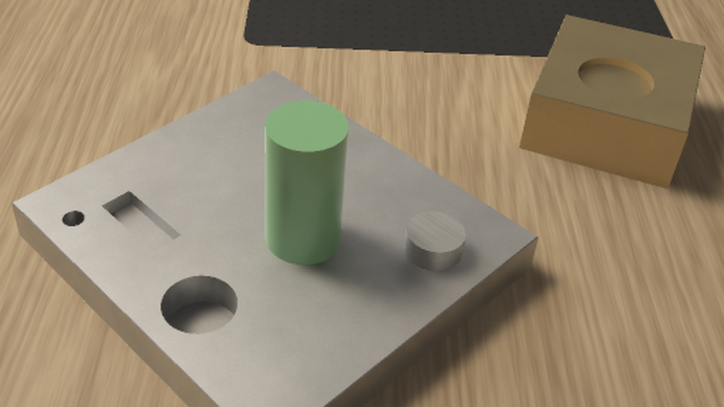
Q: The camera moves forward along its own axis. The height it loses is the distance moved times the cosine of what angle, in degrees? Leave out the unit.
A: 48
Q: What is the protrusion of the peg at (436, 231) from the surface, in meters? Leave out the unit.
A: 0.01
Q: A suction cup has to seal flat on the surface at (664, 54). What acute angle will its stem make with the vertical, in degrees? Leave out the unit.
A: 0
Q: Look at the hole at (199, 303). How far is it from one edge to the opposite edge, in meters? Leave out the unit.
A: 0.03
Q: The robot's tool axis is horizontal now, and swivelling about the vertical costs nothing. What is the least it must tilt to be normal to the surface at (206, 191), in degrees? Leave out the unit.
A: 90
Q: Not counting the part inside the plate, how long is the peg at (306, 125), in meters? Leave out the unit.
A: 0.06
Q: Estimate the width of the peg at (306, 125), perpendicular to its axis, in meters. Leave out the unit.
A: 0.03
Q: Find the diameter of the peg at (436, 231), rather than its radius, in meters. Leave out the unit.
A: 0.02
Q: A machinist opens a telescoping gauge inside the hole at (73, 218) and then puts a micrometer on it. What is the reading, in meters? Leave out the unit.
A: 0.01
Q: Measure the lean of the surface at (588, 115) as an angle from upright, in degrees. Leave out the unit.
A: 1
